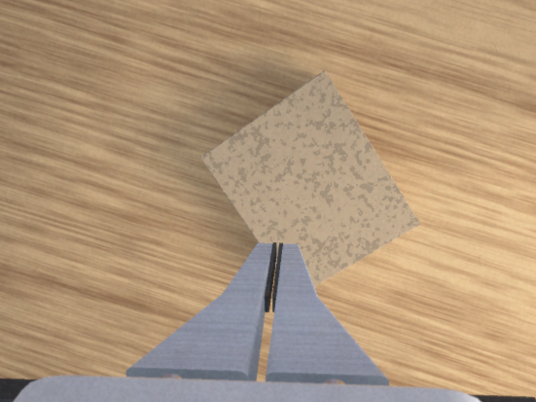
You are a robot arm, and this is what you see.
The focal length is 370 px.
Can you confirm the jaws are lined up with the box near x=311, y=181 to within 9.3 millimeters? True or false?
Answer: False
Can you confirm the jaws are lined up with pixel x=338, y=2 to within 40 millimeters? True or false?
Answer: False
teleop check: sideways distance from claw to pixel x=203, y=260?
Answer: Left 2.7 inches
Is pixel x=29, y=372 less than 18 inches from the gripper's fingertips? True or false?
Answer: True
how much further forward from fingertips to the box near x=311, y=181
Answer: 3.8 inches
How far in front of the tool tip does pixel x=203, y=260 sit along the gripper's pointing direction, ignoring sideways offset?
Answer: 4.6 inches
